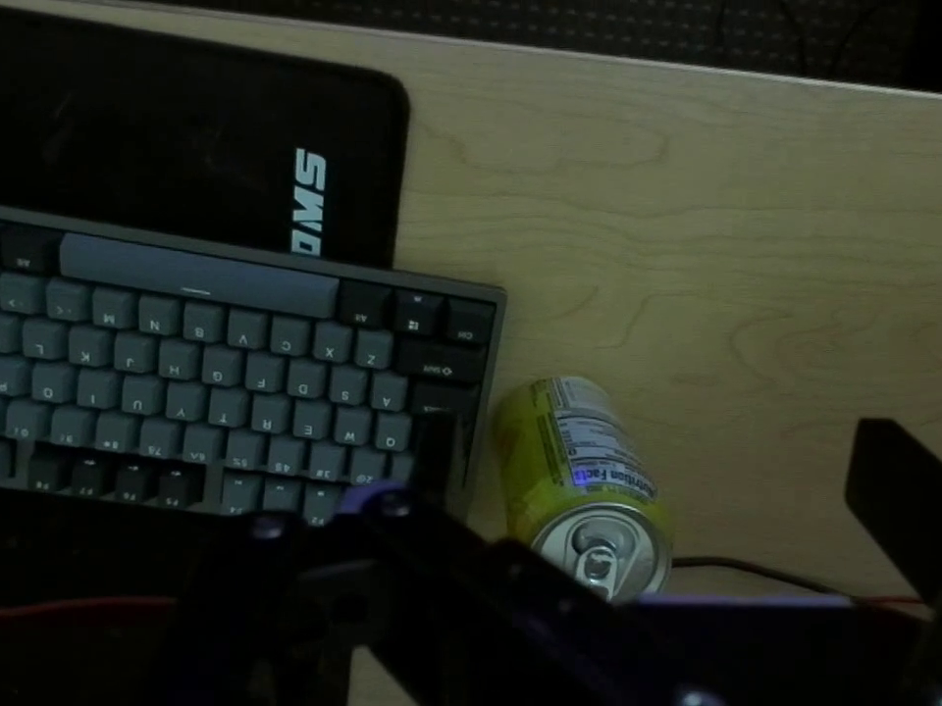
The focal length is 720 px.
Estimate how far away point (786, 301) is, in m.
0.372
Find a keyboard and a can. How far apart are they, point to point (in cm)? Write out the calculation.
Keyboard: pixel (172, 374), depth ≈ 33.3 cm
Can: pixel (587, 516), depth ≈ 26.8 cm
Gap across the image ≈ 19.3 cm
Depth gap = 33.3 − 26.8 = 6.5 cm
Distance = √(gap across the image² + depth gap²) = √(19.3² + 6.5²) = 20.4 cm
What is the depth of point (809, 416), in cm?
39.1
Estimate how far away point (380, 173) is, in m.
0.343
